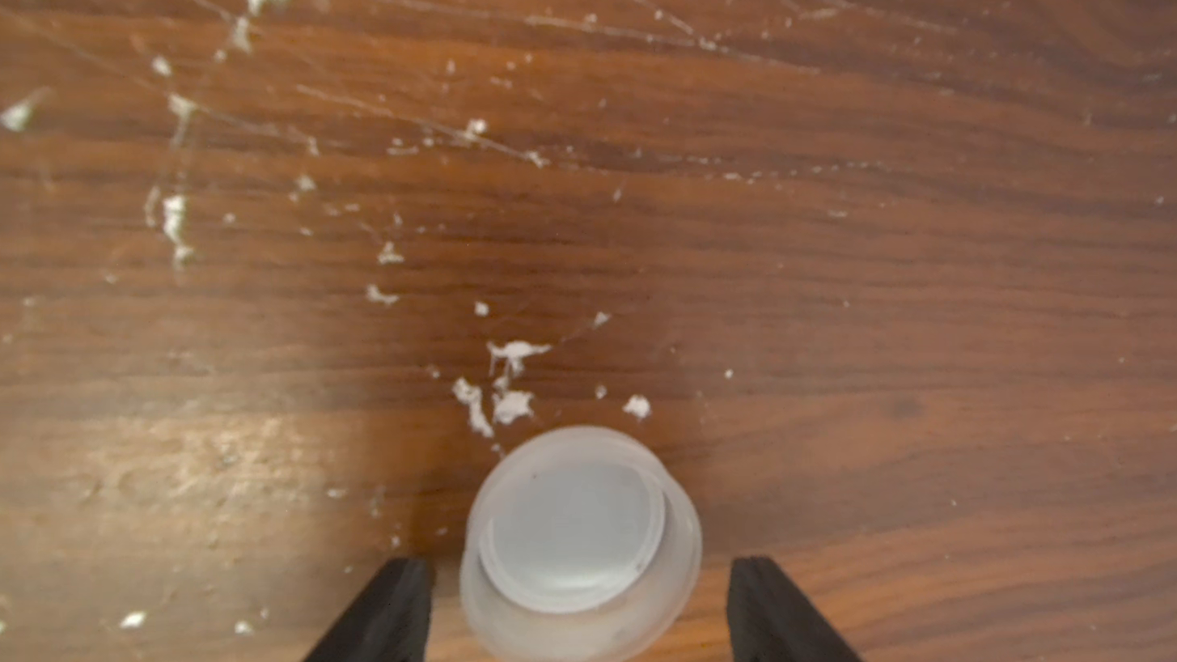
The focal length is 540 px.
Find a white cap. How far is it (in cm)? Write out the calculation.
Position in the image: (581, 566)
Opposite edges: (475, 634), (670, 475)
Apparent size = sqrt((670 - 475)^2 + (634 - 475)^2) = 252 px
True size: about 4.8 cm
Distance from the camera = focal length * true size / apparent size = 540 * 4.8 / 252 = 10.3 cm
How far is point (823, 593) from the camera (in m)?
0.125
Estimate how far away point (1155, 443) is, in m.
0.138
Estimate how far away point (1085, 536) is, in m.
0.139
